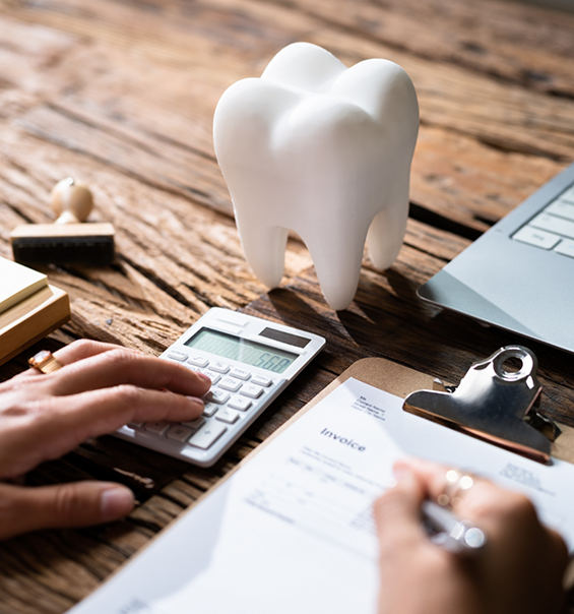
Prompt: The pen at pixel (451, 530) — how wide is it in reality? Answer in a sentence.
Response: The real width of the pen at pixel (451, 530) is roughly 1.3 cm.

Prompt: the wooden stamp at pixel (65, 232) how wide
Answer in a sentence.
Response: Width-wise, the wooden stamp at pixel (65, 232) comes in at 6.1 cm.

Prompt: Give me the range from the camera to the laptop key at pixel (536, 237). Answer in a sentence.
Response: From the viewpoint of this photo, the laptop key at pixel (536, 237) is 58.6 cm away.

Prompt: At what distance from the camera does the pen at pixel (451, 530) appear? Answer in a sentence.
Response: From the lens, the pen at pixel (451, 530) is about 37.6 cm away.

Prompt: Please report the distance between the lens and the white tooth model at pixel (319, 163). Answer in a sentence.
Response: The white tooth model at pixel (319, 163) sits 47.9 cm from the camera.

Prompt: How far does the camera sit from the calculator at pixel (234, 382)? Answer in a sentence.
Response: Relative to the camera, the calculator at pixel (234, 382) sits at a depth of 47.9 cm.

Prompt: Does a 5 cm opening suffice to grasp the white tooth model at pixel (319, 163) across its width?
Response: no

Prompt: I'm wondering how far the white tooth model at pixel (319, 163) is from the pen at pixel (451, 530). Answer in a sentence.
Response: Measured in 3D, the distance from the pen at pixel (451, 530) to the white tooth model at pixel (319, 163) is 19.2 cm.

